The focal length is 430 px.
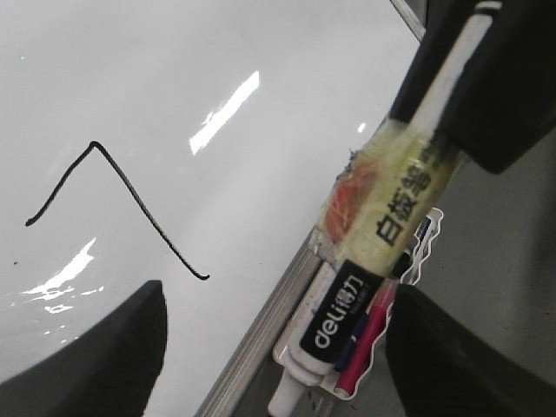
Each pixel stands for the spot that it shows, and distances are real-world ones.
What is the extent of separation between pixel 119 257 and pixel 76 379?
169 millimetres

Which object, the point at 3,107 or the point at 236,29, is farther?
the point at 236,29

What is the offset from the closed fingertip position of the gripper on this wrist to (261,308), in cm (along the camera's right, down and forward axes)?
(-1.0, 4.1, 15.4)

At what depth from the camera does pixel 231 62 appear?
0.983ft

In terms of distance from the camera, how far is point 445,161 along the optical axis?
10.9cm

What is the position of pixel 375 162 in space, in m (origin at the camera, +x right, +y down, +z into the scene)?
(0.026, -0.008, 0.115)

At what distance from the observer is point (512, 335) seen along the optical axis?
3.660 feet

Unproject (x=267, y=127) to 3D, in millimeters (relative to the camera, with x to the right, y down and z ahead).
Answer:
(-8, -45, 303)

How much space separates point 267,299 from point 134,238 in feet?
0.304

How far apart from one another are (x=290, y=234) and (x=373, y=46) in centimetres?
22.1

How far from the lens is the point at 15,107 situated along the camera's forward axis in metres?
0.217

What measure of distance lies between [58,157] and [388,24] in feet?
1.157

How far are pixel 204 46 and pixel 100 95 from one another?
82 mm

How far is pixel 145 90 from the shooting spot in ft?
0.847

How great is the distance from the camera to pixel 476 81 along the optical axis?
0.101 meters

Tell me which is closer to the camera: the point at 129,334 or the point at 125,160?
the point at 129,334

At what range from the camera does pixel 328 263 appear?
0.396ft

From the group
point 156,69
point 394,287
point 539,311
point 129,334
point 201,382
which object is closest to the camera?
point 129,334

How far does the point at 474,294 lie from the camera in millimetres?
1205

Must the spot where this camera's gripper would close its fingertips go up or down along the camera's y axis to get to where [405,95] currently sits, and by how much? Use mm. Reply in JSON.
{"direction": "up", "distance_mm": 59}

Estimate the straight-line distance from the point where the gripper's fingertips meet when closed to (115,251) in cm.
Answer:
14.2

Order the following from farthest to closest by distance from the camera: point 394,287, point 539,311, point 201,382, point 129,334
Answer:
point 539,311, point 394,287, point 201,382, point 129,334

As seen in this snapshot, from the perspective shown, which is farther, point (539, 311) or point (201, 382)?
point (539, 311)

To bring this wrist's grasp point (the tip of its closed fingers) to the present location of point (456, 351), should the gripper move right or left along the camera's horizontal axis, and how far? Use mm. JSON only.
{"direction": "right", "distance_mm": 34}

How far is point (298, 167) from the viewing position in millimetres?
311

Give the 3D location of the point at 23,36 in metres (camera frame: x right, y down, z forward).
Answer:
(-0.134, -0.081, 0.227)

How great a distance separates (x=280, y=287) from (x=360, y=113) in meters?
0.171
